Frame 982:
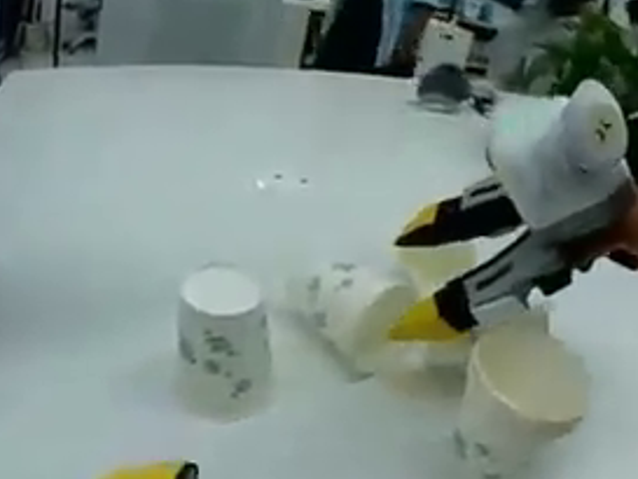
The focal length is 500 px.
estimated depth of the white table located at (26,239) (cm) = 44.5
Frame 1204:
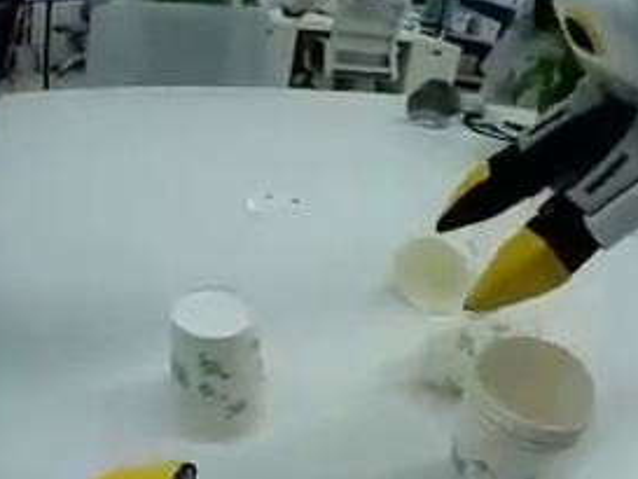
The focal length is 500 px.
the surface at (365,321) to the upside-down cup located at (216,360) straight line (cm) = 18.8
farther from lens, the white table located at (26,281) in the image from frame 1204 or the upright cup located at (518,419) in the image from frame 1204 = white table
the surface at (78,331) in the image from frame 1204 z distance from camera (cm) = 37.6
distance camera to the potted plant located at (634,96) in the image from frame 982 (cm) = 67.6
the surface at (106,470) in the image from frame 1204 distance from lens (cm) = 27.2
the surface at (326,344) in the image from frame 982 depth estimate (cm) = 38.8
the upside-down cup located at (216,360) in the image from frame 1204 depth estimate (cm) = 28.0
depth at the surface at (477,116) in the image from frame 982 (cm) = 107.9
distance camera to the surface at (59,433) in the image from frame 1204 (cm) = 28.8
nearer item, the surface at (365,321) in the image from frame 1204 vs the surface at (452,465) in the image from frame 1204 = surface at (452,465) in the image from frame 1204
